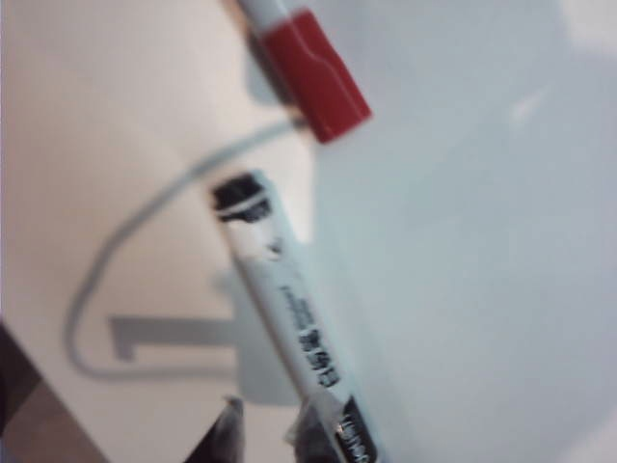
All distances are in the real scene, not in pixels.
- what is distance between pixel (514, 185) and pixel (216, 355)
- ~10.9 cm
- Depth estimate for pixel (514, 185), please.
- ~12.4 cm
- Depth to pixel (408, 376), please.
- ~14.9 cm
- Which has more distance from the camera: pixel (216, 355) or pixel (525, 249)?
- pixel (216, 355)
- what depth is pixel (301, 204) at
- ~13.0 cm
- how far apart pixel (561, 222) and pixel (525, 249)
- ~1.2 cm
- From the camera, how far is pixel (294, 79)?
- ~10.7 cm
- Could you estimate how far pixel (561, 222) is from the camera?
- ~12.6 cm
